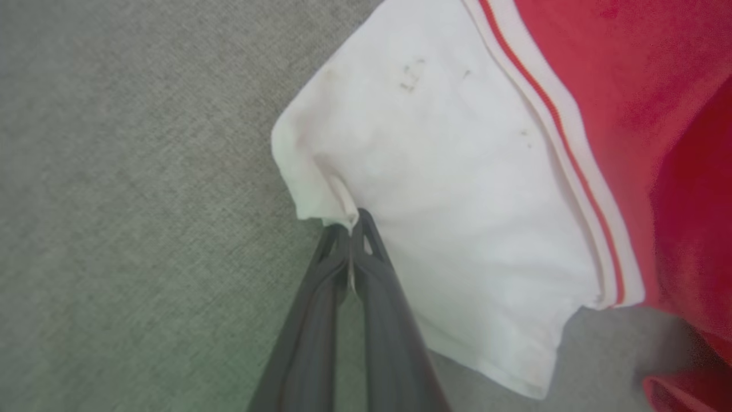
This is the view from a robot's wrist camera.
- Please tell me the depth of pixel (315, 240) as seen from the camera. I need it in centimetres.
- 9.6 cm
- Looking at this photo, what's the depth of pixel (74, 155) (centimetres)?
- 9.3 cm
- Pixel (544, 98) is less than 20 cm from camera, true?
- yes
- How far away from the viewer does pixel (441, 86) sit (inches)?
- 4.2 in
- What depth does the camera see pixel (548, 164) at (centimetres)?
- 10.9 cm
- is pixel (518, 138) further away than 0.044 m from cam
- yes
